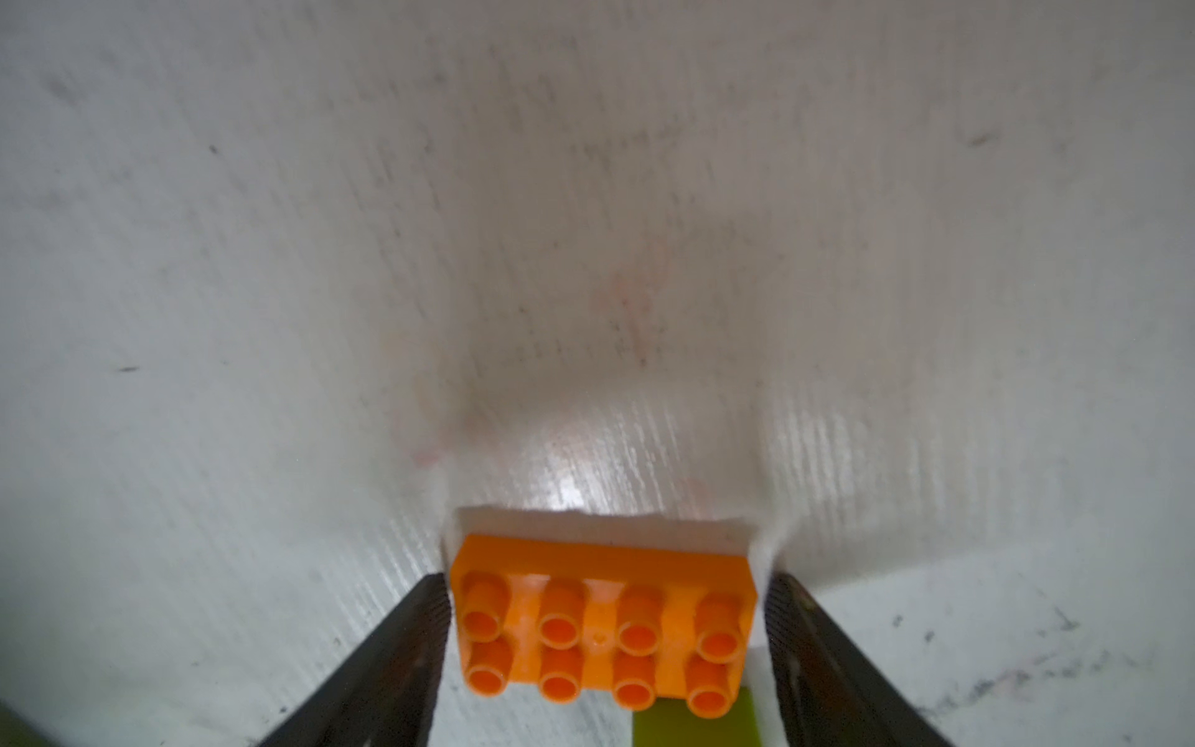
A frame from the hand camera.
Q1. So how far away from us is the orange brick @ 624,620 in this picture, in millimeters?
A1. 85 millimeters

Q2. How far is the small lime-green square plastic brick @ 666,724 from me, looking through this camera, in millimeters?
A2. 103 millimeters

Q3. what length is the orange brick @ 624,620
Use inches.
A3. 2.3 inches

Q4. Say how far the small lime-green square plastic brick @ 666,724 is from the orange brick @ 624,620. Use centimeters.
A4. 4.0 centimeters

